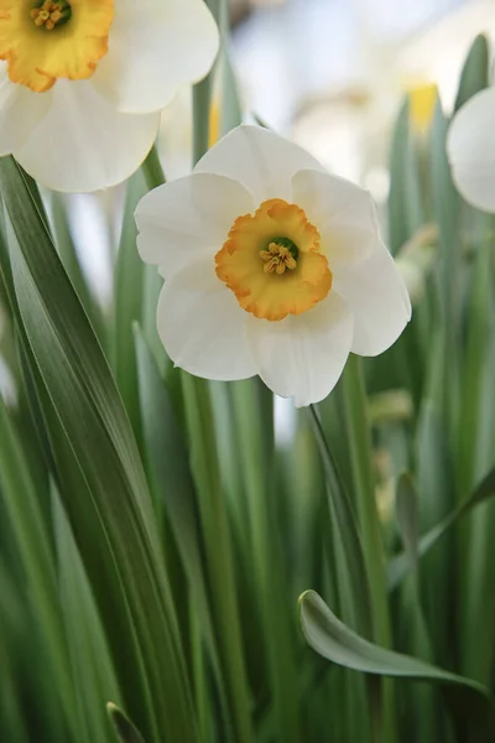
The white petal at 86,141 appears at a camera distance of 30.3 centimeters.
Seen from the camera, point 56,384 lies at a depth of 31.8 centimeters.
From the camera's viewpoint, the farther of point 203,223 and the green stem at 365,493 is the green stem at 365,493.
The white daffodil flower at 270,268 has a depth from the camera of 32.9 centimeters.
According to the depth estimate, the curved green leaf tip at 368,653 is 34.0 centimeters from the camera.
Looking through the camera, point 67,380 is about 31.7 centimeters away.
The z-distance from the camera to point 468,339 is 48.2 centimeters.
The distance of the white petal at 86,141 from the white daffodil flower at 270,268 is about 6.5 centimeters.
